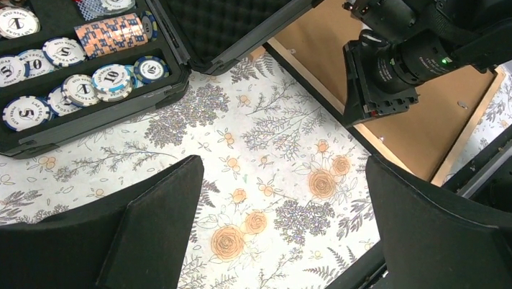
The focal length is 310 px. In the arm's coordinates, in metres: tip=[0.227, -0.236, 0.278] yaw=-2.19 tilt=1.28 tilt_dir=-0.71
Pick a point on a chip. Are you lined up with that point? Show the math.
Chip: at (6, 68)
Where the gripper would land if lowered straight down: (227, 213)
Error right in the picture ≈ -0.251 m
Error up in the picture ≈ 0.137 m
Picture right, in the arm's axes = (cos(yaw), sin(yaw)) = (cos(-2.19), sin(-2.19)) = (-0.580, -0.814)
Picture up, in the arm's axes = (-sin(yaw), cos(yaw)) = (0.814, -0.580)
Move = error right × picture right + error up × picture up = -0.251 × (-0.580, -0.814) + 0.137 × (0.814, -0.580) = (0.257, 0.125) m
Target = tip + move = (0.227, -0.236) + (0.257, 0.125) = (0.484, -0.111) m
Distance to move = √(0.257² + 0.125²) = 0.286 m
Lined up (within 0.02 m)? 0.286 ≥ 0.02, so no
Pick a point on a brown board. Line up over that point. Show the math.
Brown board: at (419, 133)
Where the gripper would land if lowered straight down: (227, 213)
Error right in the picture ≈ 0.295 m
Error up in the picture ≈ 0.130 m
Picture right, in the arm's axes = (cos(yaw), sin(yaw)) = (cos(-2.19), sin(-2.19)) = (-0.580, -0.814)
Picture up, in the arm's axes = (-sin(yaw), cos(yaw)) = (0.814, -0.580)
Move = error right × picture right + error up × picture up = 0.295 × (-0.580, -0.814) + 0.130 × (0.814, -0.580) = (-0.065, -0.316) m
Target = tip + move = (0.227, -0.236) + (-0.065, -0.316) = (0.162, -0.552) m
Distance to move = √((-0.065)² + (-0.316)²) = 0.323 m
Lined up to begin with (within 0.02 m)? 0.323 ≥ 0.02, so no
